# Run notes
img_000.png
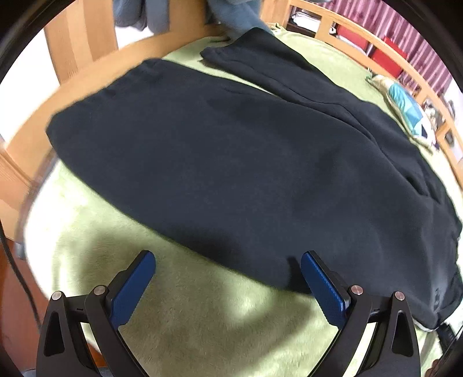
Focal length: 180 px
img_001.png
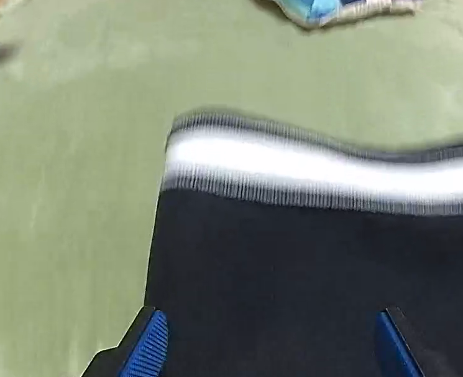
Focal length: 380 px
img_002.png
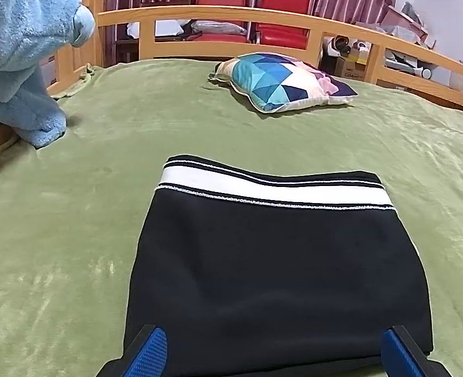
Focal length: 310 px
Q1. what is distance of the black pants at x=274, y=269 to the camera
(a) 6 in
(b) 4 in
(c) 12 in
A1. (c) 12 in

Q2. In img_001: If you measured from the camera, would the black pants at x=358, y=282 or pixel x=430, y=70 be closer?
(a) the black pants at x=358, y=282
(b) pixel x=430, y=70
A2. (a) the black pants at x=358, y=282

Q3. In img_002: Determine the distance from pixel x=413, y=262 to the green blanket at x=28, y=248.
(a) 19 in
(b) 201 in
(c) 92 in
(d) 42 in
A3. (a) 19 in

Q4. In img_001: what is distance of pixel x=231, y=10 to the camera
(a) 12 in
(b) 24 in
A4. (b) 24 in

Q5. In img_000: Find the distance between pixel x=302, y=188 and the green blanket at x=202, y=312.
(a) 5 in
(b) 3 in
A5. (a) 5 in

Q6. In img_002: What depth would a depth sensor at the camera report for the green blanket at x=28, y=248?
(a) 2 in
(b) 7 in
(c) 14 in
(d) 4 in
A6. (c) 14 in

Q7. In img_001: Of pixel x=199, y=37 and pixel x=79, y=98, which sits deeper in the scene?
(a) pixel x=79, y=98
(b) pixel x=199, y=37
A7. (b) pixel x=199, y=37

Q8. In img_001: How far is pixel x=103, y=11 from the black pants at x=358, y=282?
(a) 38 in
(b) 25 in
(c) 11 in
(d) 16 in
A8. (b) 25 in

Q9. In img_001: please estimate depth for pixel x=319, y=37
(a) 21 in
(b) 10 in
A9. (a) 21 in

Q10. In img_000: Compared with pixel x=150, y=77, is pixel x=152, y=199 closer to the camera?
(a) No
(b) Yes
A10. (b) Yes

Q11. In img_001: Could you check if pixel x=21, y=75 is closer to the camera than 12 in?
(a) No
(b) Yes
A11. (a) No

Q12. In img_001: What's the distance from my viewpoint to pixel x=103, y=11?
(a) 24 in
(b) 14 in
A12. (a) 24 in

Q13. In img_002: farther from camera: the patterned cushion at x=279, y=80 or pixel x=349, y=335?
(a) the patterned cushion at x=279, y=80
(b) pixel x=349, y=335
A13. (a) the patterned cushion at x=279, y=80

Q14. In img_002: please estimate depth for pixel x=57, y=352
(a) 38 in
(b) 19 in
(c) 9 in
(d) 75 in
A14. (c) 9 in

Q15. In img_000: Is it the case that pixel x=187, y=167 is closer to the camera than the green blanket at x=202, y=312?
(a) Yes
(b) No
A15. (b) No

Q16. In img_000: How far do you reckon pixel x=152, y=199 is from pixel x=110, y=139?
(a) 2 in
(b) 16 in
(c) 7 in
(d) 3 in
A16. (d) 3 in

